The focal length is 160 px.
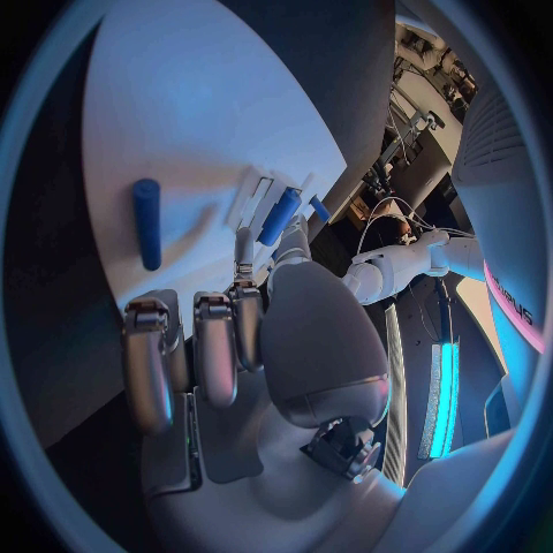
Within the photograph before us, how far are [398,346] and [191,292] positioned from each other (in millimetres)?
2909

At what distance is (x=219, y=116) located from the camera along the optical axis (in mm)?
66

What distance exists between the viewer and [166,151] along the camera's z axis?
0.192 ft

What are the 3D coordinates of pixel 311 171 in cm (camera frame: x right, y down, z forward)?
(5.5, -11.6, 19.3)

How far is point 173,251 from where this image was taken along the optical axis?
0.114 metres

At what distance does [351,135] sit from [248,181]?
0.704 ft

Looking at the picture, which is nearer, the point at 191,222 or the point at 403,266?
the point at 191,222

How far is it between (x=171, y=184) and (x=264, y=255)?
0.718 ft

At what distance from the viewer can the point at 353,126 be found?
7.00 inches

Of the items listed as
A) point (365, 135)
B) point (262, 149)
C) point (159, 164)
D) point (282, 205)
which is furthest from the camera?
point (365, 135)

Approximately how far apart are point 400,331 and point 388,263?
2667 mm

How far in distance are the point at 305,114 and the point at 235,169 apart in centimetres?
7.6

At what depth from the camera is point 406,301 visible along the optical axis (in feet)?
7.384

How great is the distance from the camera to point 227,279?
0.249 meters

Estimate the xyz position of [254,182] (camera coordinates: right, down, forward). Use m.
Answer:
(-0.015, -0.061, 0.118)

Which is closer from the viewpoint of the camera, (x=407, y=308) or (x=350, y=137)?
(x=350, y=137)

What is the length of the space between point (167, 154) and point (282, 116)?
0.085 m

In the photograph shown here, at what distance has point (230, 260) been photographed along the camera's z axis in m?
0.213

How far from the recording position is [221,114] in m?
0.066

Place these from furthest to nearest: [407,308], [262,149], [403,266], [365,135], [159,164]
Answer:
1. [407,308]
2. [403,266]
3. [365,135]
4. [262,149]
5. [159,164]

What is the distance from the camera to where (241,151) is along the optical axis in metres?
0.096

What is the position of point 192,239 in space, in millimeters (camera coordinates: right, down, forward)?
(-69, -25, 123)

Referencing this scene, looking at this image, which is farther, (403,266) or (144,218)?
(403,266)
